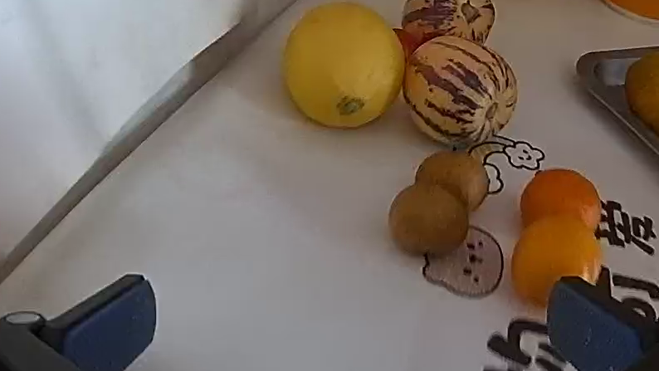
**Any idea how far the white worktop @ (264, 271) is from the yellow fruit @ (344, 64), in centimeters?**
about 9.7 centimeters

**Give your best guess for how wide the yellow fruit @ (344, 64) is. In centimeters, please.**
about 5.4 centimeters

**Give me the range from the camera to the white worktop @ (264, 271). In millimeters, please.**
about 203 millimeters

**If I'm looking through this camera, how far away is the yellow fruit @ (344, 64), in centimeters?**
about 25.9 centimeters

